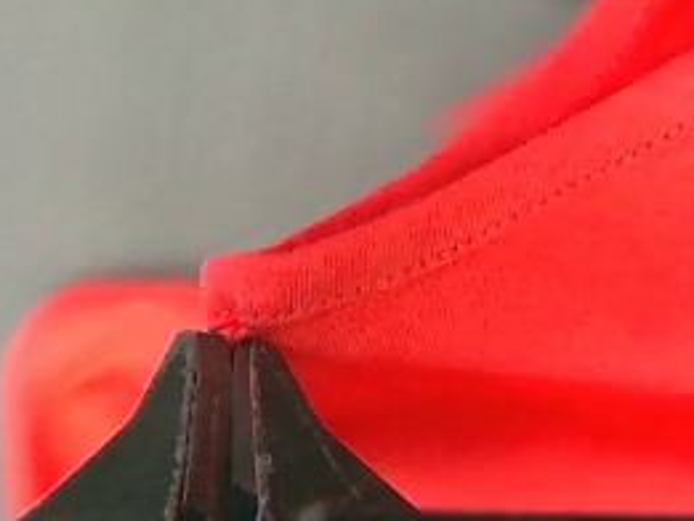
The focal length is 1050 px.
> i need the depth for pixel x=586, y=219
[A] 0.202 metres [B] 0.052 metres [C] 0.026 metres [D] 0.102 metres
A
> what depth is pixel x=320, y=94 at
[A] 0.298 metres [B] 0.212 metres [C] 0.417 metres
A
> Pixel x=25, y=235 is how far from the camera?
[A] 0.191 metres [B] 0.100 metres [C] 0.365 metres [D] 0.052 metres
C
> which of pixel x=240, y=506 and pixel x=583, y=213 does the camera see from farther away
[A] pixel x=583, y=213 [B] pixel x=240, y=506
A
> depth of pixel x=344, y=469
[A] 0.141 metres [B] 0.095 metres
B
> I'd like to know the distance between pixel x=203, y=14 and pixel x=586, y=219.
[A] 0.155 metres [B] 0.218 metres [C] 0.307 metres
A
